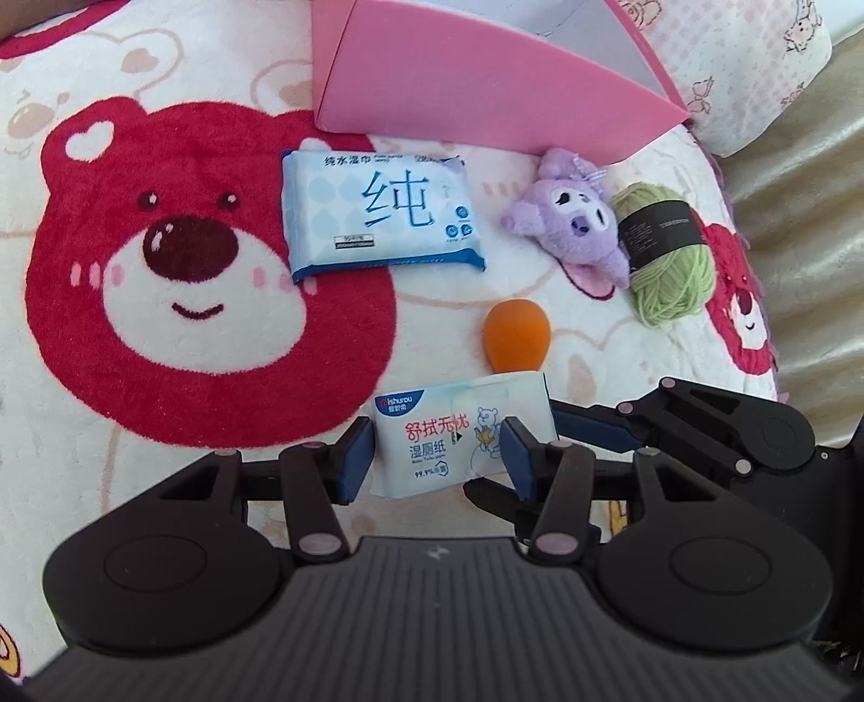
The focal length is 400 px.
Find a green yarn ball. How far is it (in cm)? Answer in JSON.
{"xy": [671, 258], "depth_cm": 27.1}
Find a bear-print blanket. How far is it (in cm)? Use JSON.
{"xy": [162, 378], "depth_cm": 16.4}
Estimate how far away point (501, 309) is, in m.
0.23
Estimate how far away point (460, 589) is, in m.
0.05
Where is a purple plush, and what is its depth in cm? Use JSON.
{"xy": [572, 232], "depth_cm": 26.6}
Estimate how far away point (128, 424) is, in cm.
15.0
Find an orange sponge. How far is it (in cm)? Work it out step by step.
Pixel: (516, 335)
Endpoints: (481, 337), (551, 333)
Size in the image = √((551 - 481)² + (337 - 333)²) = 70 px
Actual size ≈ 4.2 cm
Distance from the camera = focal length · actual size / size in the image = 400 · 4.2 / 70 = 24.0 cm
